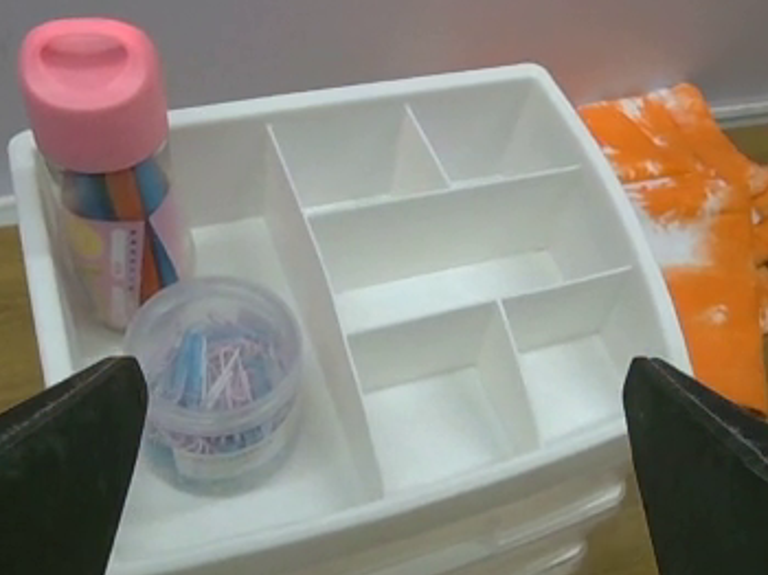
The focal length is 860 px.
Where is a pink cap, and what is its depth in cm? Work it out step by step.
Pixel: (93, 73)
Edges: (84, 19), (103, 169)
Apparent size = √((103 − 84)² + (169 − 19)²) = 151 px
Actual size ≈ 4.6 cm
Depth = focal length × actual size / apparent size = 860 × 4.6 / 151 = 26.2 cm
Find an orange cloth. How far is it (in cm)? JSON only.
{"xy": [703, 198], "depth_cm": 67.2}
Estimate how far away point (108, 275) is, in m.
0.314
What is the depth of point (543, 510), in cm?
37.4
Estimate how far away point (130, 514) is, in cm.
29.9
